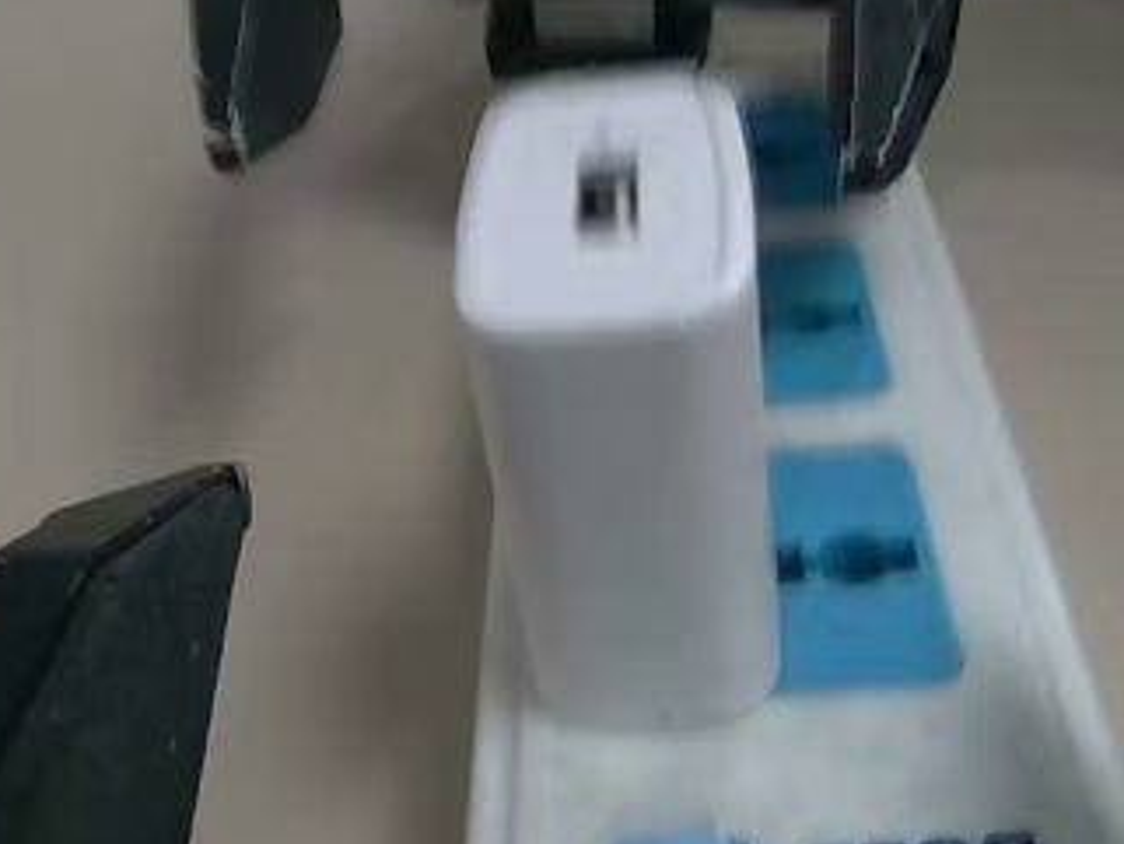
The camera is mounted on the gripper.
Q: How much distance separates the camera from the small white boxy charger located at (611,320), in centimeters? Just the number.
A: 10
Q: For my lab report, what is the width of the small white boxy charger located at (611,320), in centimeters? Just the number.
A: 2
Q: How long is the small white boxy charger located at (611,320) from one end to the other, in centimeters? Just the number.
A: 6
